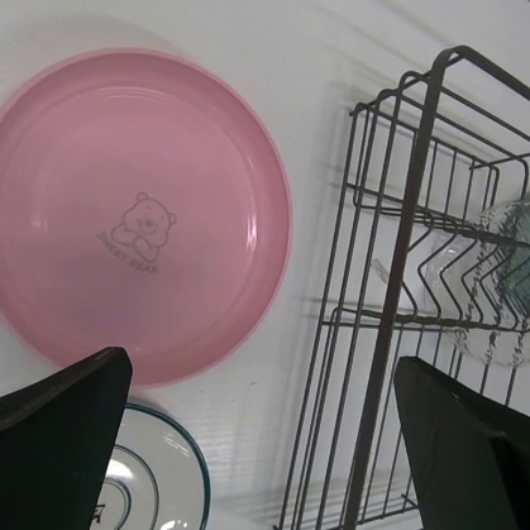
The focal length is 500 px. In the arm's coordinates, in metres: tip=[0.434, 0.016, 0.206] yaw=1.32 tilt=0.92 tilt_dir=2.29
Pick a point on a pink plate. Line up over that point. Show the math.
Pink plate: at (132, 204)
Spot straight below the gripper: (84, 292)
Gap right in the picture ≈ 0.031 m
Gap up in the picture ≈ 0.052 m
Picture right, in the arm's axes = (cos(yaw), sin(yaw)) = (cos(1.32), sin(1.32)) = (0.248, 0.969)
Picture up, in the arm's axes = (-sin(yaw), cos(yaw)) = (-0.969, 0.248)
Move = gap right × picture right + gap up × picture up = 0.031 × (0.248, 0.969) + 0.052 × (-0.969, 0.248) = (-0.043, 0.043) m
Target = tip + move = (0.434, 0.016) + (-0.043, 0.043) = (0.391, 0.059) m
Length of the move = √((-0.043)² + 0.043²) = 0.061 m
Lined up to begin with (within 0.02 m)? 0.061 ≥ 0.02, so no
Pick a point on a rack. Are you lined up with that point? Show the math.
Rack: at (424, 143)
Spot straight below the gripper: (84, 292)
Gap right in the picture ≈ 0.172 m
Gap up in the picture ≈ 0.090 m
Picture right, in the arm's axes = (cos(yaw), sin(yaw)) = (cos(1.32), sin(1.32)) = (0.248, 0.969)
Picture up, in the arm's axes = (-sin(yaw), cos(yaw)) = (-0.969, 0.248)
Move = gap right × picture right + gap up × picture up = 0.172 × (0.248, 0.969) + 0.090 × (-0.969, 0.248) = (-0.045, 0.189) m
Target = tip + move = (0.434, 0.016) + (-0.045, 0.189) = (0.389, 0.205) m
Length of the move = √((-0.045)² + 0.189²) = 0.194 m
Lined up (within 0.02 m)? 0.194 ≥ 0.02, so no
